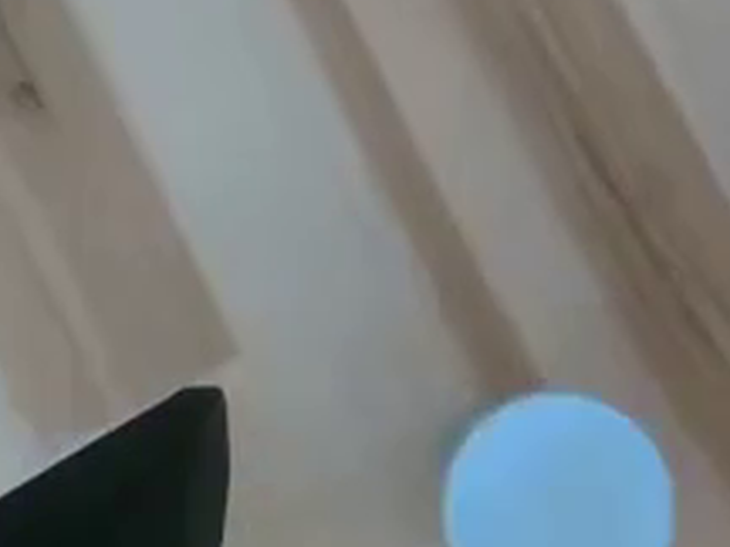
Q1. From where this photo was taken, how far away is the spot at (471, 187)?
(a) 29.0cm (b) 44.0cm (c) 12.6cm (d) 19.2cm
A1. d

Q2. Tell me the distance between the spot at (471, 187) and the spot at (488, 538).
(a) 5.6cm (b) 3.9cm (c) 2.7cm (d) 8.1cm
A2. d

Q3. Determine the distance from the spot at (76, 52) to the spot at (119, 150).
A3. 2.0cm.

